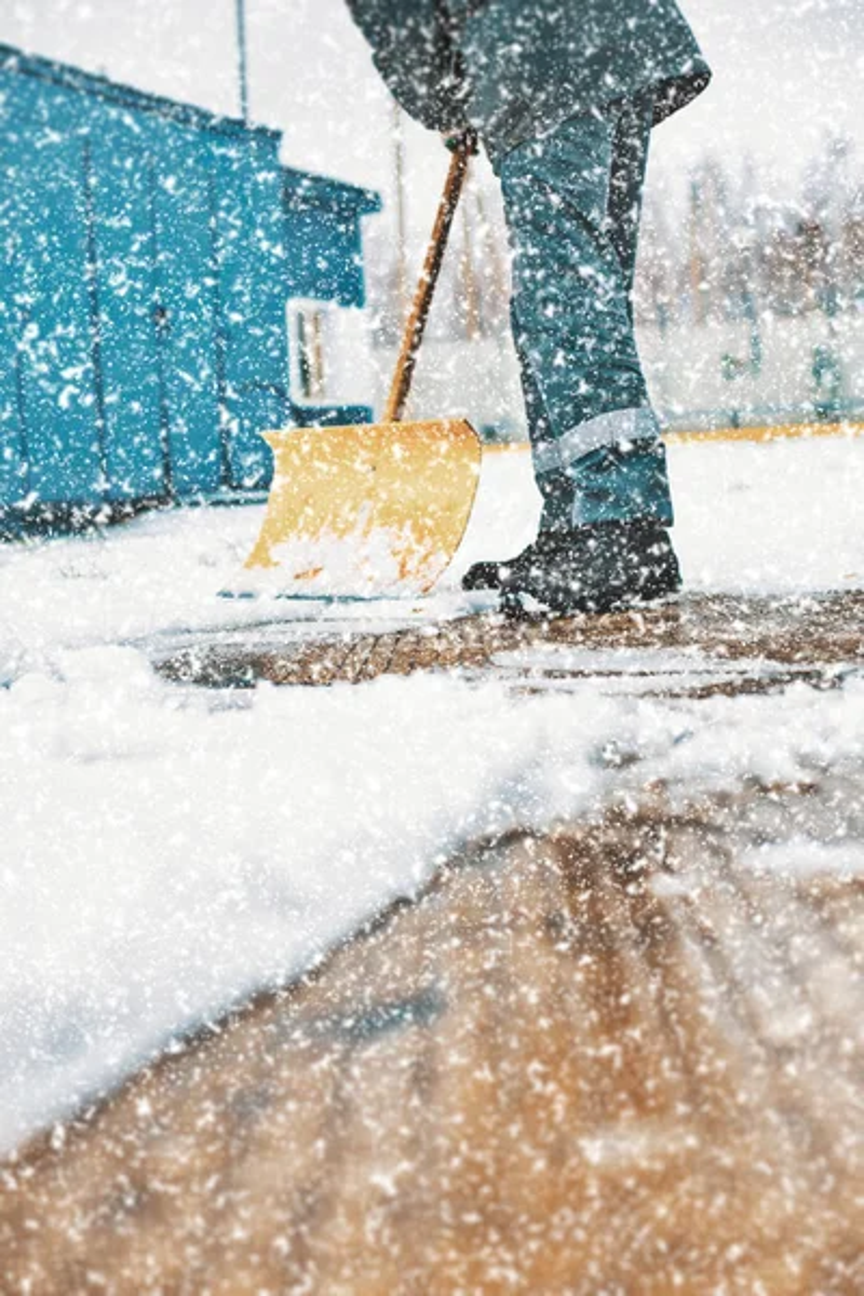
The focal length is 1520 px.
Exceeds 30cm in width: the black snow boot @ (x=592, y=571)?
no
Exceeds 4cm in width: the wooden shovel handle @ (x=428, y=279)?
no
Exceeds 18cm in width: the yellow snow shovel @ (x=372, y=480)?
yes
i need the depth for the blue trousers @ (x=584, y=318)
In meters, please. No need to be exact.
About 2.36m from the camera.
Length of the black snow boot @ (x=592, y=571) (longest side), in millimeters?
Roughly 275mm at its longest.
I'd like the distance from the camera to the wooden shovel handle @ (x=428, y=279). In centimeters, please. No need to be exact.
Close to 286cm.
